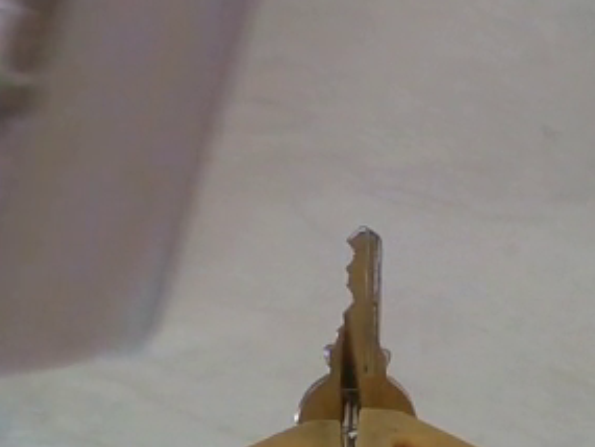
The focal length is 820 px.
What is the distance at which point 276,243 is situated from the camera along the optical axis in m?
0.217

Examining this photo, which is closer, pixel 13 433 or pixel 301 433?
pixel 301 433

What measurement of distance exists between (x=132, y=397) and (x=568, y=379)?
118 mm

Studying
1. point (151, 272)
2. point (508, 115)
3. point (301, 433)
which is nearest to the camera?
point (301, 433)

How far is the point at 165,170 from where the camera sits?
0.211 metres

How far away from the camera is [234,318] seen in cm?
22.1

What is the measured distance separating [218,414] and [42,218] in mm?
78

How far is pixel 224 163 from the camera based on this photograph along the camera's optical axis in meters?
0.225

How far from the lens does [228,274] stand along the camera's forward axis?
22.2 centimetres

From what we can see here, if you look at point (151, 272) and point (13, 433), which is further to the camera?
point (13, 433)

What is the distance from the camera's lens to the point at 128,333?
0.227 meters

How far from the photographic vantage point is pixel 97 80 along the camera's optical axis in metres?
0.173

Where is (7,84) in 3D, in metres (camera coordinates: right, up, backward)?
(-0.053, 0.026, -0.152)

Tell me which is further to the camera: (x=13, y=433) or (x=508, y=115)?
(x=13, y=433)

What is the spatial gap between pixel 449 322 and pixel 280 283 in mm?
46

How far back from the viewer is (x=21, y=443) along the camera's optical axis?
249mm

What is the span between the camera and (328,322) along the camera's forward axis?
0.691 ft

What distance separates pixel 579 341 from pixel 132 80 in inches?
4.61

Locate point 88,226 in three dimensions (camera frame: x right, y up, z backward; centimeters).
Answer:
(-4.7, 0.0, -18.9)

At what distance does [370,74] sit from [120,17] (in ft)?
0.217

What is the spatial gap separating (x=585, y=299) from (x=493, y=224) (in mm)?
27

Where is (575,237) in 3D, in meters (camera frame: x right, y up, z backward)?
(0.064, -0.003, -0.185)

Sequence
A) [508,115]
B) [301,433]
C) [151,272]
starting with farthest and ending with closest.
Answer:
[151,272]
[508,115]
[301,433]
